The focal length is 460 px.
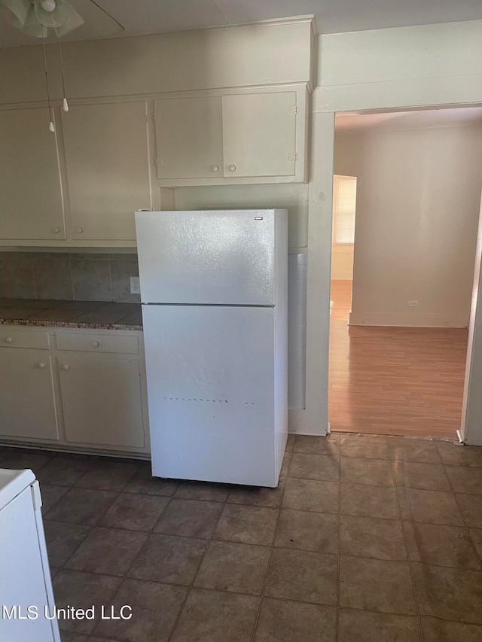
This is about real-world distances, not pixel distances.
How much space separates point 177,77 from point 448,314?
14.5 ft

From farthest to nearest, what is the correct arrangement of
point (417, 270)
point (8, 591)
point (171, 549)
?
point (417, 270) → point (171, 549) → point (8, 591)

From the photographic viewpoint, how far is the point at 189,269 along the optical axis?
7.20 ft

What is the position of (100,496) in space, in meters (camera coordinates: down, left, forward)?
(0.92, 0.73, 2.41)

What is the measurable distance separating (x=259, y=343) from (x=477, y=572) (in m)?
1.30

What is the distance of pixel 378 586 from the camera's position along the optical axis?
1791 mm

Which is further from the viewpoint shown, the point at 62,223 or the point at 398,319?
the point at 398,319

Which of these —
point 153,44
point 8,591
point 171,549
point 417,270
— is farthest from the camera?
point 417,270

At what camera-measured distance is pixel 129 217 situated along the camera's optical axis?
2.65 m

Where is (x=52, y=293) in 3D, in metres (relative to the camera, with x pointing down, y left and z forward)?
(-0.19, 1.32, 3.22)

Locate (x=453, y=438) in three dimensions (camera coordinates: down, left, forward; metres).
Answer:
(0.74, -1.34, 2.91)

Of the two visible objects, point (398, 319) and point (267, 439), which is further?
point (398, 319)

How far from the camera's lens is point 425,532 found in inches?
81.8

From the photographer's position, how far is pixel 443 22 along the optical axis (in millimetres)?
2385

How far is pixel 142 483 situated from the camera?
251cm

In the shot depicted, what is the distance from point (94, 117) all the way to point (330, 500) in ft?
7.95

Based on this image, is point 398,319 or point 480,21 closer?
point 480,21

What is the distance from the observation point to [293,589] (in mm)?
1790

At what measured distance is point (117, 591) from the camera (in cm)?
180

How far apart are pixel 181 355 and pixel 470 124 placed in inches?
184

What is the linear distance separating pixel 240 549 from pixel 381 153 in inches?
190

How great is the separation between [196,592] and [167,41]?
2.62 meters

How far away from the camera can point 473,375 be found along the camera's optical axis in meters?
2.75
